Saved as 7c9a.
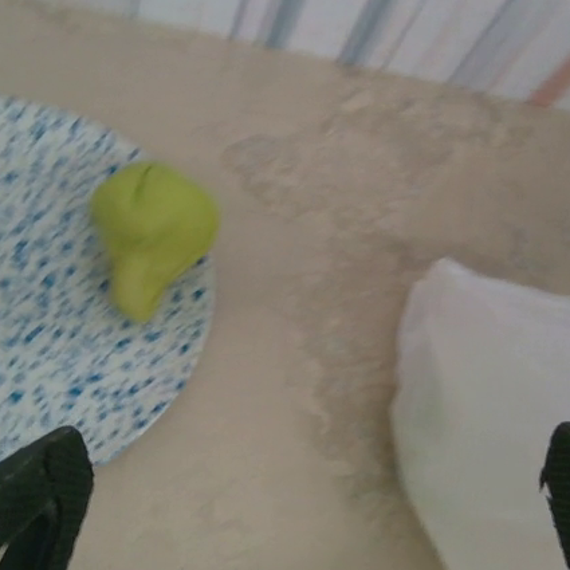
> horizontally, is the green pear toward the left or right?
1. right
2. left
2
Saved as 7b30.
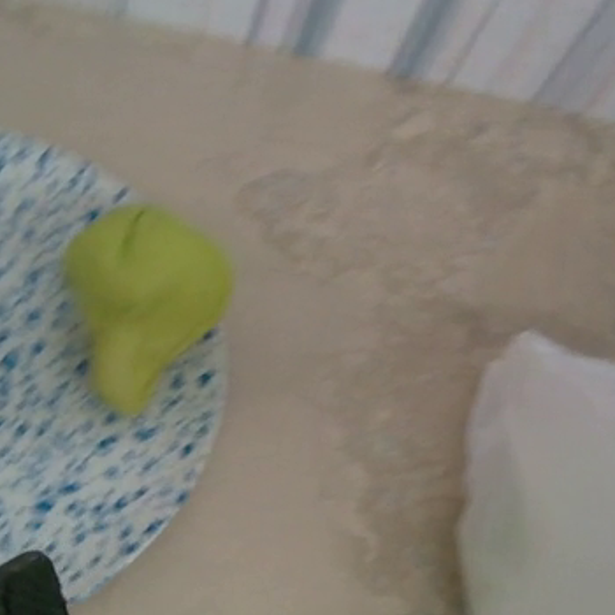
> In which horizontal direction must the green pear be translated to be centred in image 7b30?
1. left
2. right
2
